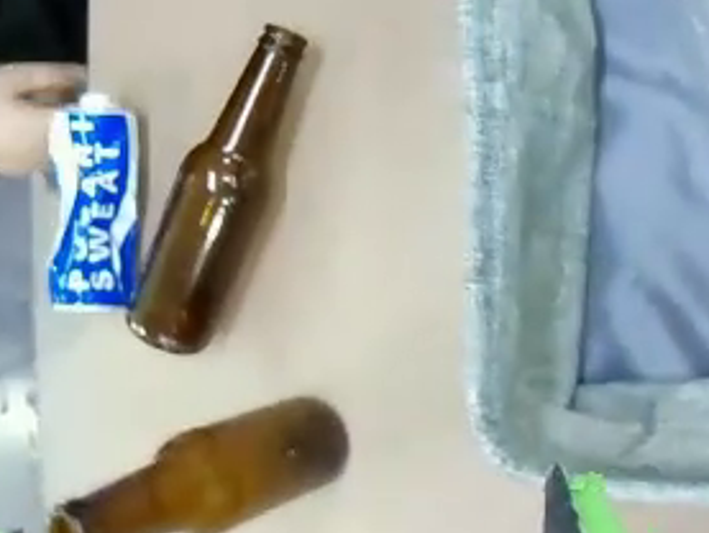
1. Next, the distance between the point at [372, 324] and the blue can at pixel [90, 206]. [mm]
190
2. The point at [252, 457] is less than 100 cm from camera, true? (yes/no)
Yes
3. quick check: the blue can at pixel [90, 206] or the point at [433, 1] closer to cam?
point at [433, 1]
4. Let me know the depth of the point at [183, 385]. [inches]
22.4
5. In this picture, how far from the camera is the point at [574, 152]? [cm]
40.3
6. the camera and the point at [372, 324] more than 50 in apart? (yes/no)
No
